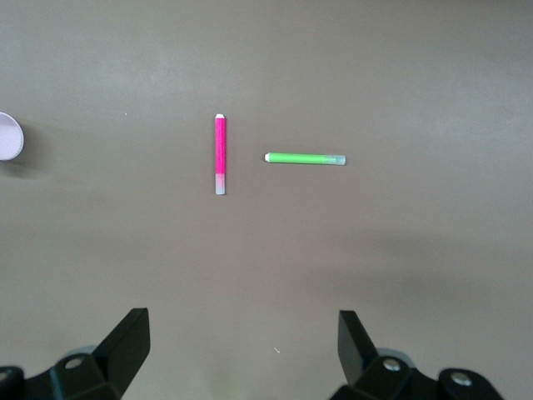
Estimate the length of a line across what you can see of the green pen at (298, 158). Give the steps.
Real size: about 13.4 cm
Edges: (265, 157), (345, 160)
Apparent size = sqrt((345 - 265)^2 + (160 - 157)^2) = 80 px
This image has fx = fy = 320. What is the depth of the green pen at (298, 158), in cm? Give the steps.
Depth = focal length * real size / apparent size = 320 * 13.4 / 80 = 53.6 cm
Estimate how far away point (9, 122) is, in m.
0.538
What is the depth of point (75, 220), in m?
0.577
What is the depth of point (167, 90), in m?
0.530
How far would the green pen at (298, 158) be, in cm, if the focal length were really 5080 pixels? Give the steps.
Depth = focal length * real size / apparent size = 5080 * 13.4 / 80 = 850.9 cm
